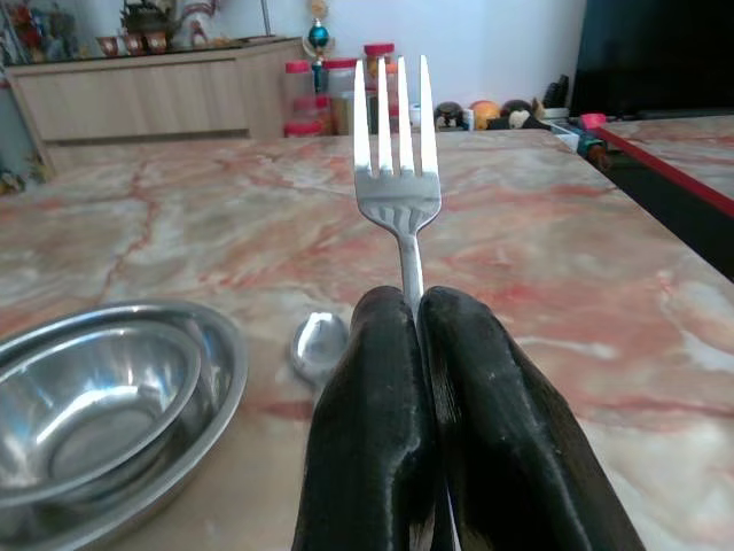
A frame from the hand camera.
Can you see whether the surface at (601, 351) or the surface at (656, 150) is farther from the camera?
1: the surface at (601, 351)
2: the surface at (656, 150)
2
How far back from the lens is the surface at (311, 442)?
1: 18.9 centimeters
2: 6.2 centimeters
3: 10.8 centimeters
4: 3.6 centimeters
2
Depth reading at the surface at (501, 99)?
1: 132.2 centimeters
2: 250.8 centimeters
1
how much behind the surface at (272, 249) is the surface at (243, 201)
1: 12.6 centimeters
2: 19.0 centimeters
1
Give me the range from the camera to the surface at (161, 130).
1: 94.8 centimeters
2: 157.3 centimeters
1
Distance from the surface at (601, 351) to the surface at (501, 99)?
1: 120.3 centimeters
2: 191.9 centimeters
1
